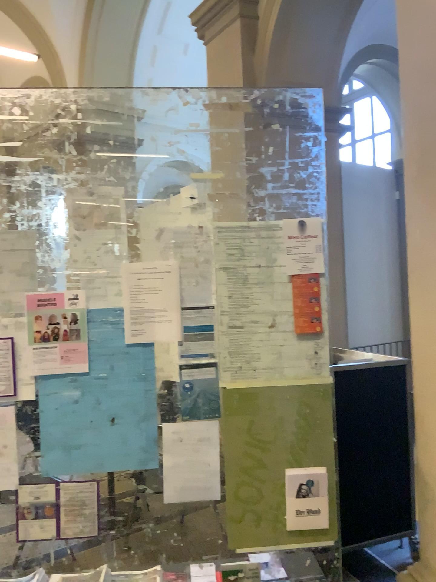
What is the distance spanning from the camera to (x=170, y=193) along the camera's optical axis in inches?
70.9

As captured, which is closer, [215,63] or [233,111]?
[233,111]

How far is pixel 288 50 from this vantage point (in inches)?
159

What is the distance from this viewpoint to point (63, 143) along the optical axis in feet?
5.81

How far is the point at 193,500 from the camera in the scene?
5.94 feet

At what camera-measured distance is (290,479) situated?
1.78 metres

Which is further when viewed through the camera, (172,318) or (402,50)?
(402,50)

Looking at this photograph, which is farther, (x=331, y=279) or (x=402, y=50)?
(x=331, y=279)

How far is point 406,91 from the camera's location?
223cm

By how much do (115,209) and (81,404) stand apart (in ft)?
2.40

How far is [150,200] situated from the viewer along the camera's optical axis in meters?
1.79

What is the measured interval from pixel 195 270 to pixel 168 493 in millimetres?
834

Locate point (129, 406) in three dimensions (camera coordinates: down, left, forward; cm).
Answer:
(45, 33, 179)

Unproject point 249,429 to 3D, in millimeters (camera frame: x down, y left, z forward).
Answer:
(548, -124, 1829)

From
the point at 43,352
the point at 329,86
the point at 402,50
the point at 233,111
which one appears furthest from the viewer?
the point at 329,86

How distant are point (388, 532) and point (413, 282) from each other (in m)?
1.50

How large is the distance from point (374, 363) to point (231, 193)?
4.98ft

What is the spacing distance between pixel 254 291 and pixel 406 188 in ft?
3.25

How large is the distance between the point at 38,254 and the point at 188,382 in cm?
72

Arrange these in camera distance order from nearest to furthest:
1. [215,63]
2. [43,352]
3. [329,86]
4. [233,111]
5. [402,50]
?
1. [43,352]
2. [233,111]
3. [402,50]
4. [329,86]
5. [215,63]

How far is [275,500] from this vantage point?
1.83m

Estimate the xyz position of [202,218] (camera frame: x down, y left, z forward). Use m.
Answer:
(-0.25, 0.06, 1.82)

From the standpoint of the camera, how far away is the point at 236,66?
13.7 ft
